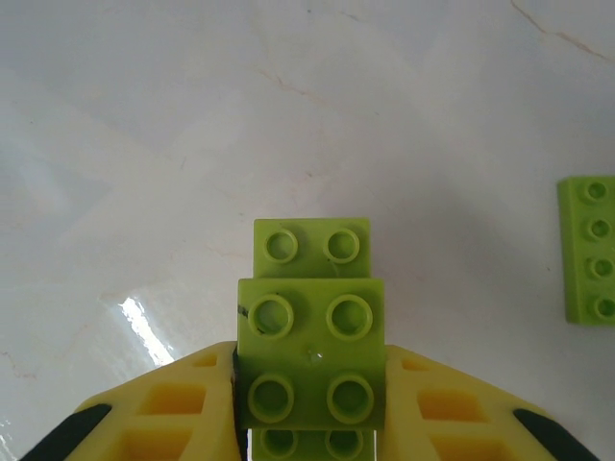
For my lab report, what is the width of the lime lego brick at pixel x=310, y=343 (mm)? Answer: 31 millimeters.
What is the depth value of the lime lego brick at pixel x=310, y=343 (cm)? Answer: 8 centimeters.
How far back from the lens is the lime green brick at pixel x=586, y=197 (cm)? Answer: 16 centimeters.
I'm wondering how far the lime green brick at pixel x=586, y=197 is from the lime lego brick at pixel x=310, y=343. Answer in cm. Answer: 14 centimeters.
